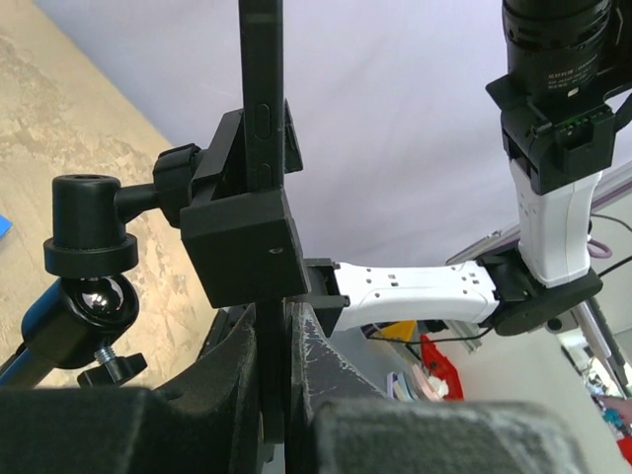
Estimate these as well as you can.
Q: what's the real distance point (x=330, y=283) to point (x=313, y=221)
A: ~31.7 cm.
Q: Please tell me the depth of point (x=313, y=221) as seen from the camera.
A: ~75.6 cm.
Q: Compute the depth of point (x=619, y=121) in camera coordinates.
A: ~30.9 cm.
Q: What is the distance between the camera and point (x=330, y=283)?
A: ~44.9 cm.
